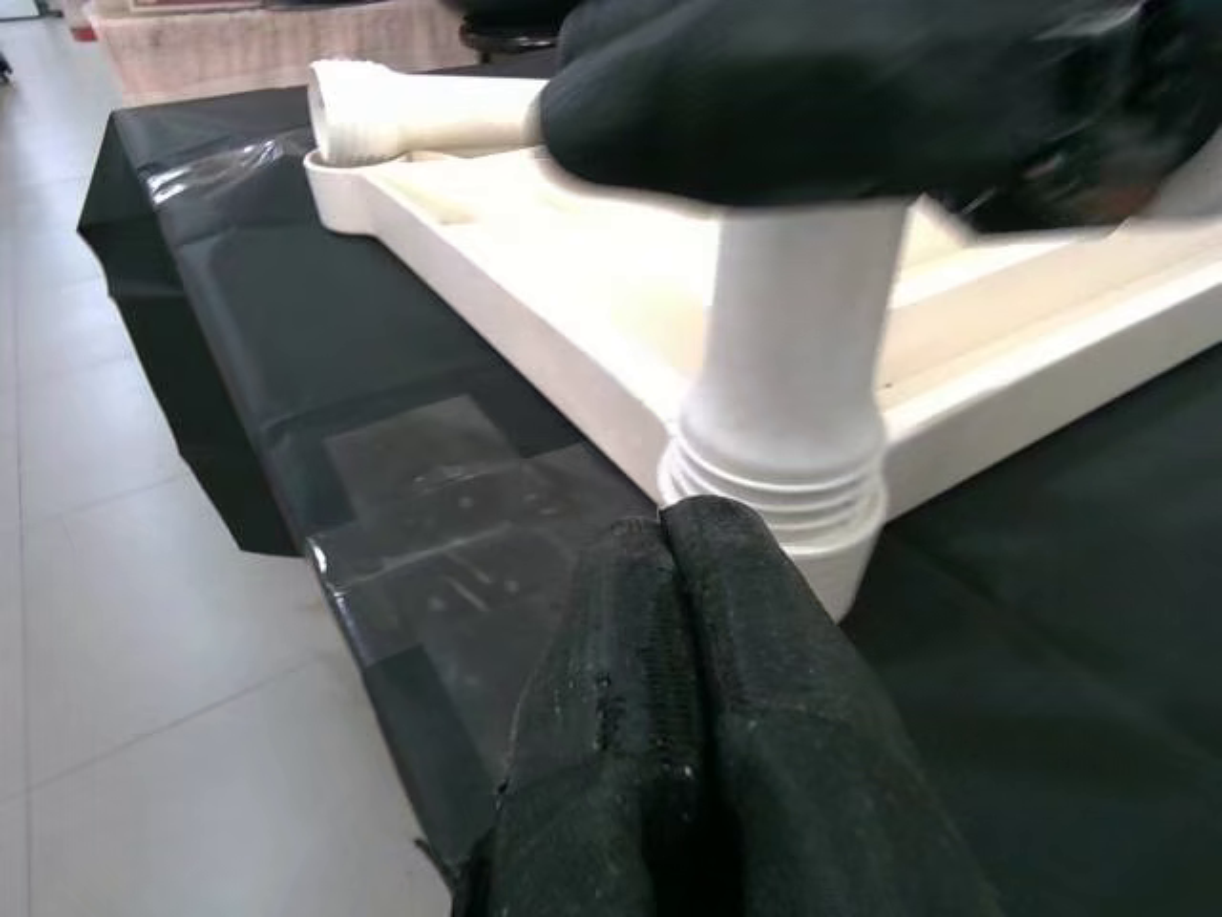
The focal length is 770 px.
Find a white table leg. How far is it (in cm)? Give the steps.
Location: (783, 434)
Edges: (687, 397), (880, 410)
Apparent size = sqrt((880 - 687)**2 + (410 - 397)**2) = 193 px
Physical size ~ 4.3 cm
Distance from the camera = focal length * physical size / apparent size = 770 * 4.3 / 193 = 17.2 cm
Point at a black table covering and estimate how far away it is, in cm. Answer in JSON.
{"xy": [1037, 621], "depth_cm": 21.9}
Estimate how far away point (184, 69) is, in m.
0.998
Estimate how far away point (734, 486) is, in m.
0.169
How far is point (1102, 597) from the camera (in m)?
0.227
